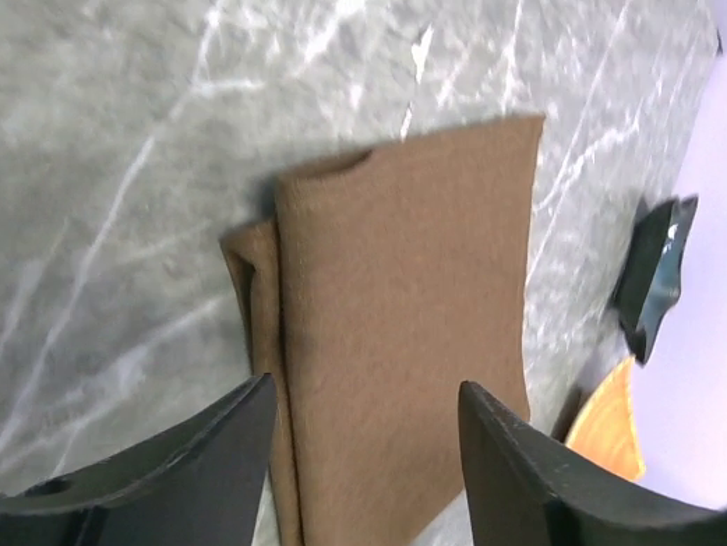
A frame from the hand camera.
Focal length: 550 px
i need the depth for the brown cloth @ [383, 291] Roughly 0.278 m.
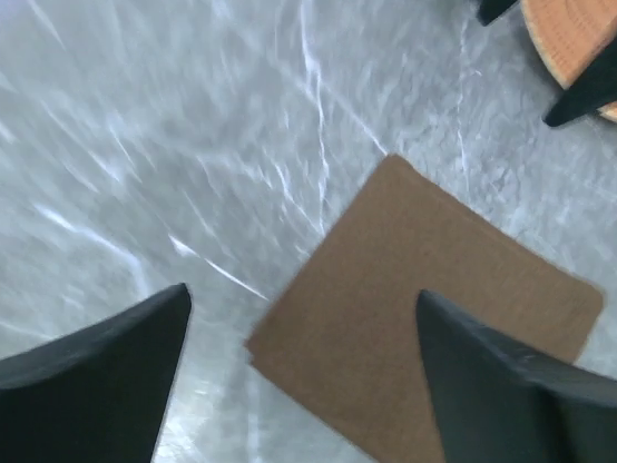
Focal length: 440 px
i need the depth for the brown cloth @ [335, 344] Roughly 0.360 m.
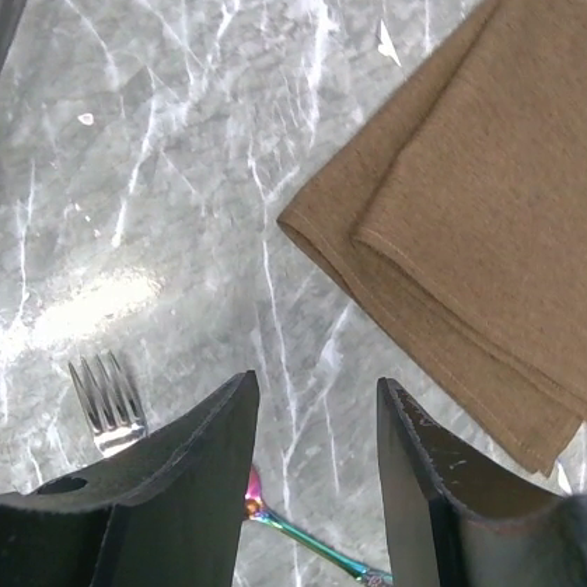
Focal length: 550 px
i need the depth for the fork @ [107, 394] Roughly 0.284 m.
